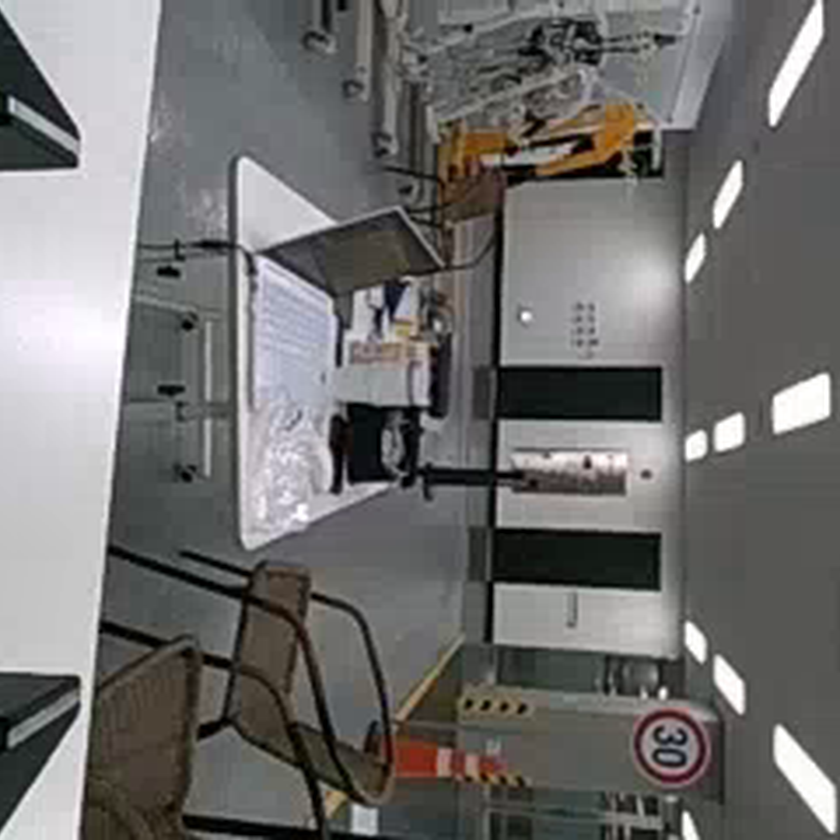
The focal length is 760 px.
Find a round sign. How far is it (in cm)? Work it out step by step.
Location: (673, 743)
Edges: (635, 749), (708, 749)
Span in pixels = 708 - 635 = 73 px
Actual span ≈ 43.1 cm
Depth = focal length × actual span / span in pixels = 760 × 43.1 / 73 = 448.7 cm
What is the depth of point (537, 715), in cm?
761.5
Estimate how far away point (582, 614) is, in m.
10.007
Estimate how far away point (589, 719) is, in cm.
753.0
